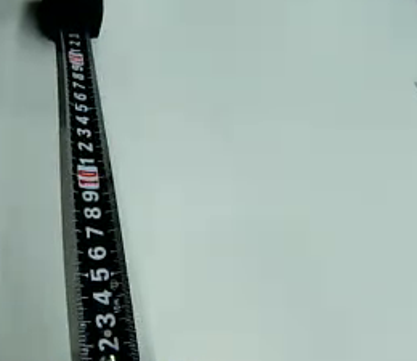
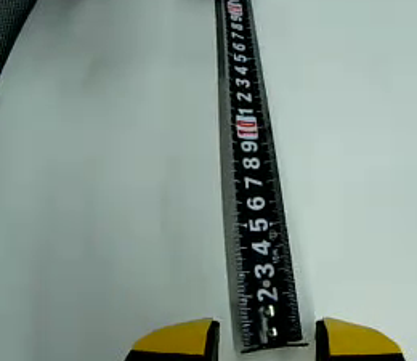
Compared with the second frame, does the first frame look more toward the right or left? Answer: right
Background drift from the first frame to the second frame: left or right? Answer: right
